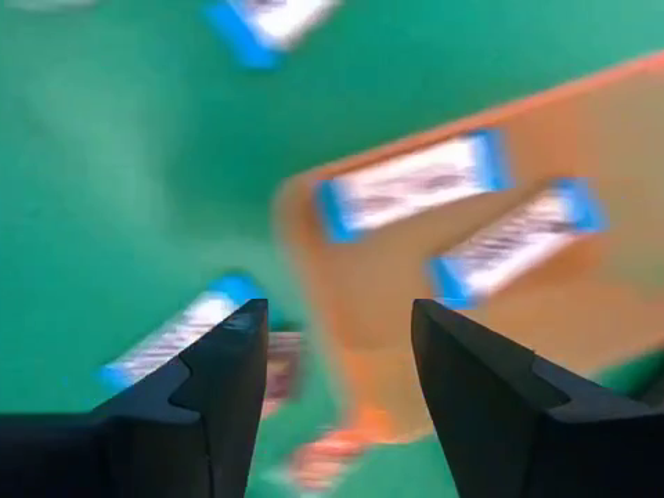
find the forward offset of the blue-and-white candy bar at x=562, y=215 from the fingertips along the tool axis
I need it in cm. 14.1
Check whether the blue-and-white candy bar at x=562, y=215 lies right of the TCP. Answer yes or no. yes
